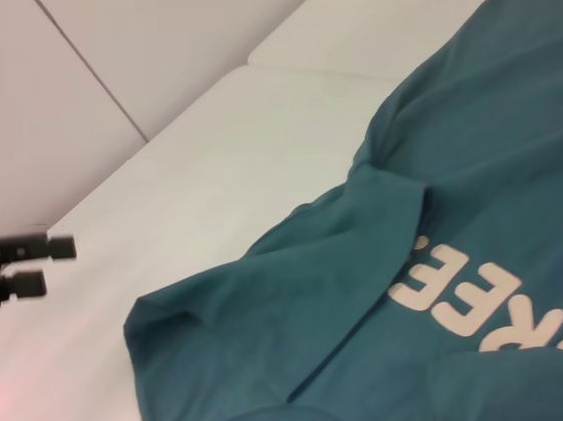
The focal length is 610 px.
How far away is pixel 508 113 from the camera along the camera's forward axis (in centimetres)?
49.0

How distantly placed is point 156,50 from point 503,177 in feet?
1.855

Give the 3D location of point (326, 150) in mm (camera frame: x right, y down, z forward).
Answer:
(44, -58, 596)

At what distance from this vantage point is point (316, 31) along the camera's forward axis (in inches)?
32.18

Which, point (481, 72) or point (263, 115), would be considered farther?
point (263, 115)

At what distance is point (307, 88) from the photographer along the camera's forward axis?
71.5 centimetres

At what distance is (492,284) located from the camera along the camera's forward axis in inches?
15.17

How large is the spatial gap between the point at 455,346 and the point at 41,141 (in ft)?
2.049

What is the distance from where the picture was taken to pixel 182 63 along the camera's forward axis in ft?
2.884

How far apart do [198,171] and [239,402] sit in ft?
1.124

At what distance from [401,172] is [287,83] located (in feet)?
0.950

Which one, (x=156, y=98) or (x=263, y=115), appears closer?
(x=263, y=115)

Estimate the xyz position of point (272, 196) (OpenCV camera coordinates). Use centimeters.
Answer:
(-0.9, -1.4, 58.8)

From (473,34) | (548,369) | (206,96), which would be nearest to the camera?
(548,369)

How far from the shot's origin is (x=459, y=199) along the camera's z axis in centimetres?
44.7

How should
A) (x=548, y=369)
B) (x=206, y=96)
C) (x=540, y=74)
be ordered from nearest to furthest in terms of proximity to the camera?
(x=548, y=369) → (x=540, y=74) → (x=206, y=96)

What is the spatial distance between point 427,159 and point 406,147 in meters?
0.030

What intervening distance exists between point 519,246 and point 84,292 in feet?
1.441

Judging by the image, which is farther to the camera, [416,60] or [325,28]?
[325,28]

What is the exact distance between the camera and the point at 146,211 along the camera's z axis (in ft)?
2.297

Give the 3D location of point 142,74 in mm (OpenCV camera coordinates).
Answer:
(-192, -188, 851)

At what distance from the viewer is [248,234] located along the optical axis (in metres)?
0.563

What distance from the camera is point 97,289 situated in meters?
0.633
